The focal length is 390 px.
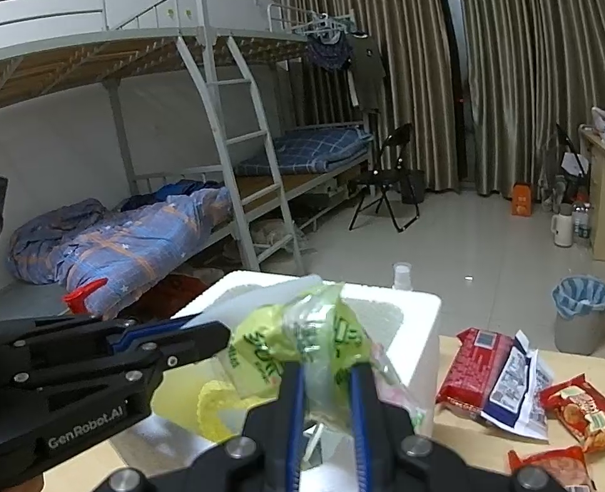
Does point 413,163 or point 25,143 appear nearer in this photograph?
point 25,143

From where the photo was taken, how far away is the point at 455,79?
3.125 meters

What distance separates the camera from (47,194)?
1.953m

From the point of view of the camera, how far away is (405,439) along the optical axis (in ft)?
0.253

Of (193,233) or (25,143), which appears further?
(25,143)

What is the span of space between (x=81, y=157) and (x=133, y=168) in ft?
1.376

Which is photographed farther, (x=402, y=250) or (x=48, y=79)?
(x=402, y=250)

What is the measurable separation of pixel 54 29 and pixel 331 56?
1.945 meters

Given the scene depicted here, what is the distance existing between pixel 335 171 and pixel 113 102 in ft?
5.707

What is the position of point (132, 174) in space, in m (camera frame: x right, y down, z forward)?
(-1.176, -0.504, 2.451)

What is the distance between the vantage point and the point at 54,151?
1951 mm

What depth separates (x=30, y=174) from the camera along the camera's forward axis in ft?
6.027

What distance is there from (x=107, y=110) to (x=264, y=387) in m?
2.660

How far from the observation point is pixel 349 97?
354.7cm

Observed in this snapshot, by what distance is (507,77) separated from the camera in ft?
8.723

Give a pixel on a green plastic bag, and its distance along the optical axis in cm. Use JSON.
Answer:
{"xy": [313, 330], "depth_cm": 11.2}

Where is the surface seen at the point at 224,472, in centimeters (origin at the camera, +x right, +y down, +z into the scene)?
(-1.7, 4.6, 6.8)

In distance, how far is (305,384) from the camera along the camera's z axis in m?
0.106
